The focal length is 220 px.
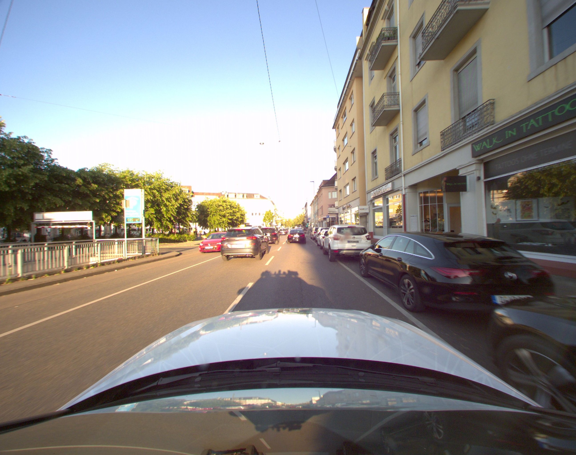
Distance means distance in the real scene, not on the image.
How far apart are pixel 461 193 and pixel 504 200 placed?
125cm

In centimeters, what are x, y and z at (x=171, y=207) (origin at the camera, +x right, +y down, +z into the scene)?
(-1327, -206, 2375)

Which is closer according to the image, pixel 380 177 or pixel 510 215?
pixel 510 215

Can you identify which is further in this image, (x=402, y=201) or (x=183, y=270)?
(x=402, y=201)

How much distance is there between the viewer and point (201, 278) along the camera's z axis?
681 cm

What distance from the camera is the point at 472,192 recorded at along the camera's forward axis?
795 cm

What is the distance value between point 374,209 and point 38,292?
19.6m

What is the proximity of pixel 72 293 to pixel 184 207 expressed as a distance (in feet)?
73.2

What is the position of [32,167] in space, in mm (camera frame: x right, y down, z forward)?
(-15790, -3533, 13098)

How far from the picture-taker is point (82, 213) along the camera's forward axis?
647 inches

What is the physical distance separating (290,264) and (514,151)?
27.3ft

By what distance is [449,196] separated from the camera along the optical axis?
1149cm

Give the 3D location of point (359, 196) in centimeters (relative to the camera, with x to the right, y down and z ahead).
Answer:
(690, -303, 2202)

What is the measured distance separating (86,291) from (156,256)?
7.83 metres

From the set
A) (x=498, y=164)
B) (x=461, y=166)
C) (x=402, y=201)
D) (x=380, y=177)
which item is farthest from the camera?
(x=380, y=177)

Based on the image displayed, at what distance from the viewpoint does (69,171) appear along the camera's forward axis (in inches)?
649

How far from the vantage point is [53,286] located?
663 centimetres

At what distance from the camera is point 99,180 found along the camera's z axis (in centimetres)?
1811

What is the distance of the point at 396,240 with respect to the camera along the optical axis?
4938mm

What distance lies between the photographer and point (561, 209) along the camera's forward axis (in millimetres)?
7024

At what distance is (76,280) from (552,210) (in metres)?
16.3

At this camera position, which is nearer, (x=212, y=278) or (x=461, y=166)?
(x=212, y=278)

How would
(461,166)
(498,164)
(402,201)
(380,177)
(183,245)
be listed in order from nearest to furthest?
(498,164) → (461,166) → (402,201) → (380,177) → (183,245)
